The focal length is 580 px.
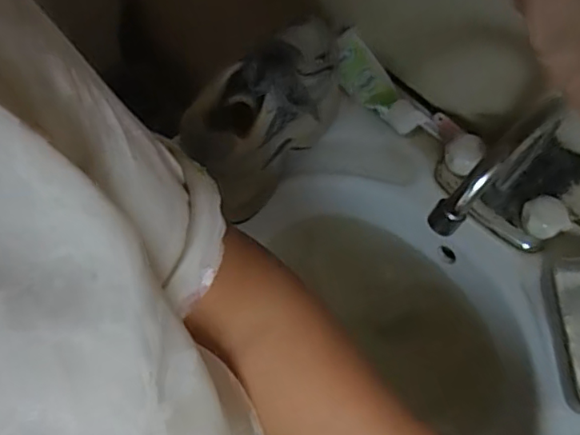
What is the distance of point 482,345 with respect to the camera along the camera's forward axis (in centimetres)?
60.2

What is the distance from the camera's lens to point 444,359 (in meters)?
0.617

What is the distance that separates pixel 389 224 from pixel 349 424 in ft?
1.129

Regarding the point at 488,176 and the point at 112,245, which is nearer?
the point at 112,245

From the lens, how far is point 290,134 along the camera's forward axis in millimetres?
607

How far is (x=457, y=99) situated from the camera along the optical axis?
0.637 m

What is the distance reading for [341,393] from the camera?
0.327 m

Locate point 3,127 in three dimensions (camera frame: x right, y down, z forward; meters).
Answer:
(-0.065, -0.020, 0.131)

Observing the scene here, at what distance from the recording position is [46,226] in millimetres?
141

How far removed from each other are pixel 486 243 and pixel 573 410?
0.178 meters

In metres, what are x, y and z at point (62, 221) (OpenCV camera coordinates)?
(-0.056, 0.001, 0.143)

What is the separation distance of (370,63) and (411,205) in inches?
6.69

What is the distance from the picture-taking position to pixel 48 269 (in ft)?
0.476

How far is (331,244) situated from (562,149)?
25.8cm

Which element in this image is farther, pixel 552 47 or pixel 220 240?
pixel 552 47

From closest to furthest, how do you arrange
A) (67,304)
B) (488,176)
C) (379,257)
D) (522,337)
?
(67,304) → (488,176) → (522,337) → (379,257)

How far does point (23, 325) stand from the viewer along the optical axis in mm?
140

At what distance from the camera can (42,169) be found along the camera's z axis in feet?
0.450

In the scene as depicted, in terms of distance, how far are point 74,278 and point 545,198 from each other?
1.703 ft

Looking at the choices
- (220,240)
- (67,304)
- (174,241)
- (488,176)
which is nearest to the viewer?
(67,304)

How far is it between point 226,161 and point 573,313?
0.371m

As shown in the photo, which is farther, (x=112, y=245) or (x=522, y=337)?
(x=522, y=337)

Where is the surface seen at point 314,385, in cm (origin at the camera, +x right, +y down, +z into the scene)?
(1.4, 9.2, 32.0)
